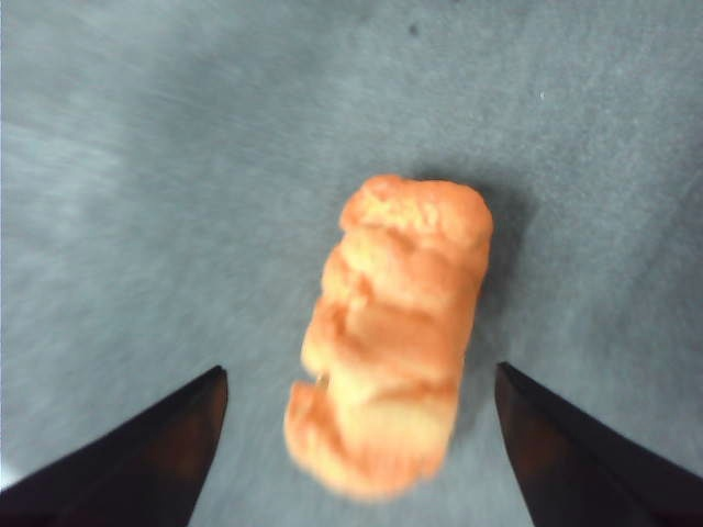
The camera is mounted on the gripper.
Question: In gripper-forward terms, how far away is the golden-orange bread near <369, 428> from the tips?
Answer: 2.4 cm or so.

